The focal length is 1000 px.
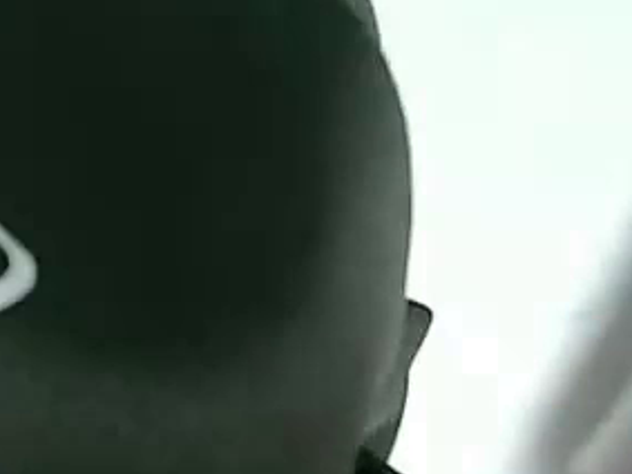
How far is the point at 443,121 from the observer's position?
0.241 m

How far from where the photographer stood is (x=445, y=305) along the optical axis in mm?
242

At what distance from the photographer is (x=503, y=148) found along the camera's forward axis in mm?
243

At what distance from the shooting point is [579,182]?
246 mm

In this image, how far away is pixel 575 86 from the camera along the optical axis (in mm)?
245

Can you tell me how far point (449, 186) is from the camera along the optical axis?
24.2 centimetres

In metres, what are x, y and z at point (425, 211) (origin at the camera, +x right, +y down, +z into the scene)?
(0.026, -0.006, 0.241)

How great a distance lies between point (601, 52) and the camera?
246 mm

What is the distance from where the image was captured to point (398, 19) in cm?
24.0

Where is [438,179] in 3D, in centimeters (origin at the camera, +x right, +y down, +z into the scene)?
(2.9, -1.3, 24.1)

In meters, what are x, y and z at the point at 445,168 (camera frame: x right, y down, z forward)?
(0.031, -0.016, 0.242)

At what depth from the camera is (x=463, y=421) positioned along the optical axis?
243mm
